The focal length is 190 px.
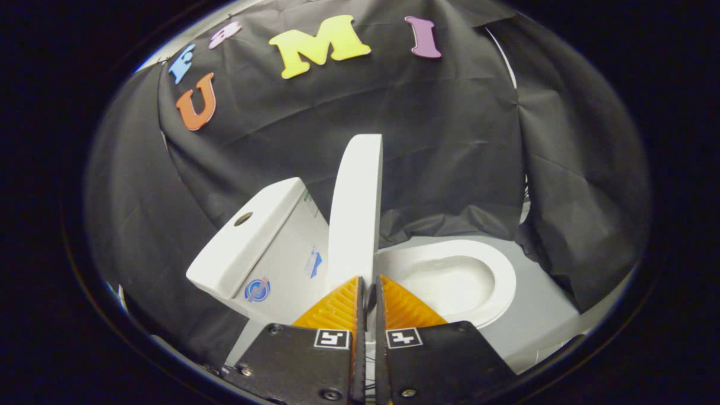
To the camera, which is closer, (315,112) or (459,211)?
(315,112)

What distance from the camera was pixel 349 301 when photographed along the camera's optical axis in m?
0.105

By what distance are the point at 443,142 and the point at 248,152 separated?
994mm

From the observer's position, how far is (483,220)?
974 millimetres

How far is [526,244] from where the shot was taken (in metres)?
0.734

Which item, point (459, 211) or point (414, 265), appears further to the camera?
point (459, 211)

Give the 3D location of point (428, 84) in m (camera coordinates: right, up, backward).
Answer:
(0.301, 0.615, -0.660)

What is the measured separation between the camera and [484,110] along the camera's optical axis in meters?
0.650

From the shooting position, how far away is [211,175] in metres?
0.858

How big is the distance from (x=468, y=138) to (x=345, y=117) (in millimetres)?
608

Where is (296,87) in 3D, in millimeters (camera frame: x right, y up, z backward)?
(-290, 584, -658)

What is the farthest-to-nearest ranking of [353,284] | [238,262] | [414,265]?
[414,265]
[238,262]
[353,284]

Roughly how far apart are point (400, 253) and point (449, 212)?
0.726 meters

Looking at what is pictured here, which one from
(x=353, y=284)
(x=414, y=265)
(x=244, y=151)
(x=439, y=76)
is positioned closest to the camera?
(x=353, y=284)

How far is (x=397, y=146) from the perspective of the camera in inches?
34.45

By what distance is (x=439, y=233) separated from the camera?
113.4cm

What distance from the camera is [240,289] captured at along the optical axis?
0.671 ft

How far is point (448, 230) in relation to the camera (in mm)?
1103

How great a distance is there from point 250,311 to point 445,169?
1.033m

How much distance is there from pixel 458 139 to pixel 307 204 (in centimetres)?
80.4

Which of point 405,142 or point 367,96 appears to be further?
point 405,142

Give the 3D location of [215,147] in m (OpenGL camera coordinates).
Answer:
(-0.806, 0.344, -0.774)

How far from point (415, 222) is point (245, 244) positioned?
1.054 meters
